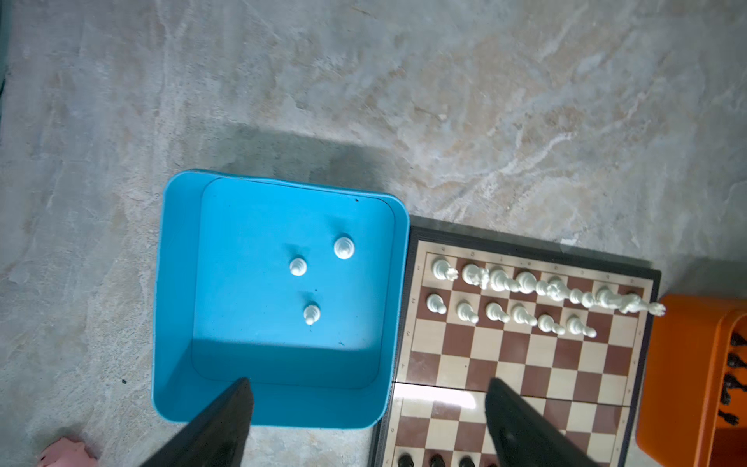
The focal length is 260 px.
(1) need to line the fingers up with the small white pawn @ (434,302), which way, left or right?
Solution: Right
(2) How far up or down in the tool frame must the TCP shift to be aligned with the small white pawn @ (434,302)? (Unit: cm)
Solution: Down 7.4 cm
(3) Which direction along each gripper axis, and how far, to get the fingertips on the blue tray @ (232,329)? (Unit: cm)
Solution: Left 12.9 cm; down 9.8 cm; forward 13.1 cm
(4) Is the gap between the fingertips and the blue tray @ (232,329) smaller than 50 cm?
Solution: Yes
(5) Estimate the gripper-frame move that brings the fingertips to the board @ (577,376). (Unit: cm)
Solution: Right 22.7 cm; down 16.1 cm; forward 12.6 cm
